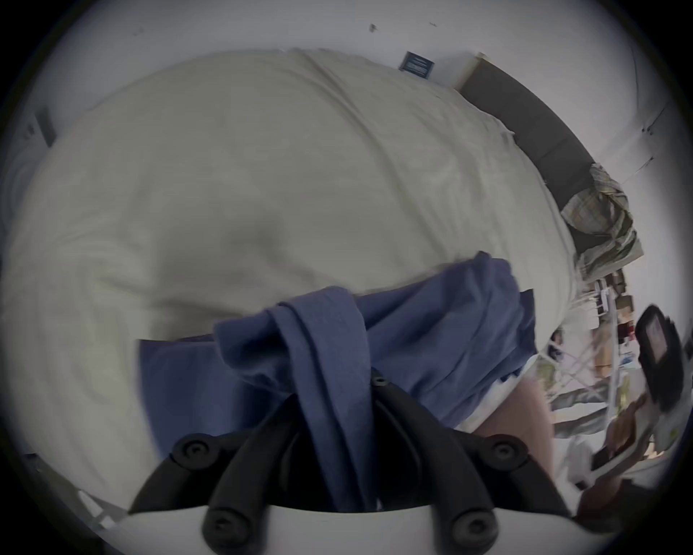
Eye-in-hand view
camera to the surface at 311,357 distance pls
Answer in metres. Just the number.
0.078
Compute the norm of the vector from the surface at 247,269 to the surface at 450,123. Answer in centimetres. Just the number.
60.1
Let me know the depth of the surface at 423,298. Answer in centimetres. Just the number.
18.0
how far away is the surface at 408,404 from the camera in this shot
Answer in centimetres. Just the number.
6.7
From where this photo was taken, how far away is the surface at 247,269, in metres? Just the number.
0.159
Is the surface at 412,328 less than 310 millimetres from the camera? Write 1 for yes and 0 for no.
1
